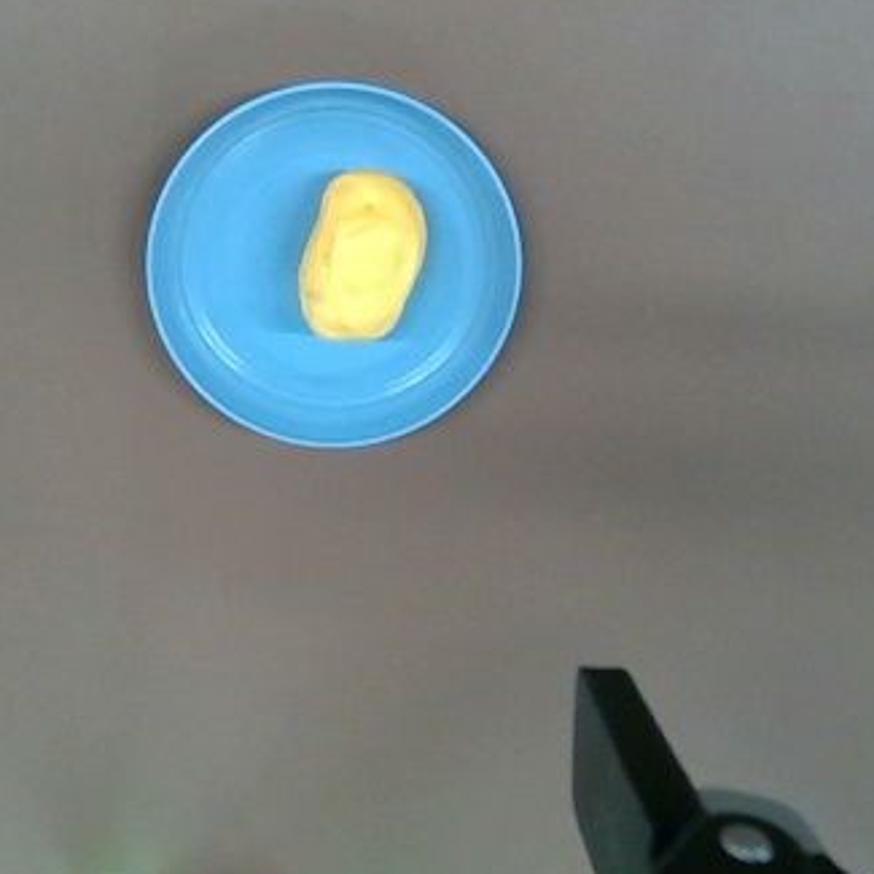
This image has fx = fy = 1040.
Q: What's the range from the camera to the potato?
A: About 20 inches
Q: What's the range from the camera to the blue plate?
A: About 22 inches
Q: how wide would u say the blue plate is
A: About 8 inches
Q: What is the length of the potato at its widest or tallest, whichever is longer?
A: About 3 inches
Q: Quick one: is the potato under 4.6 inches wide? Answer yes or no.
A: Yes
